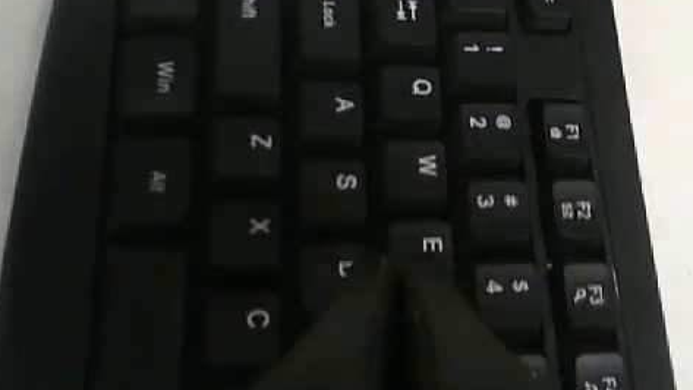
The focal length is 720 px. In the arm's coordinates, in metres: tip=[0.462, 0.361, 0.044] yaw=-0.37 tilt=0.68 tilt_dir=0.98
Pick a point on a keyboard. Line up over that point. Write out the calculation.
Keyboard: pixel (265, 112)
Spot straight below the gripper: (351, 348)
Offset right in the image ≈ -0.023 m
Offset up in the image ≈ 0.051 m
Image right, in the arm's axes = (cos(yaw), sin(yaw)) = (cos(-0.37), sin(-0.37)) = (0.932, -0.362)
Image up, in the arm's axes = (-sin(yaw), cos(yaw)) = (0.362, 0.932)
Move = offset right * image right + offset up * image up = -0.023 * (0.932, -0.362) + 0.051 * (0.362, 0.932) = (-0.003, 0.056) m
New position = tip + move = (0.462, 0.361) + (-0.003, 0.056) = (0.459, 0.417) m
Distance to move = sqrt((-0.003)^2 + 0.056^2) = 0.056 m
Lined up to begin with (within 0.02 m)? 0.056 >= 0.02, so no
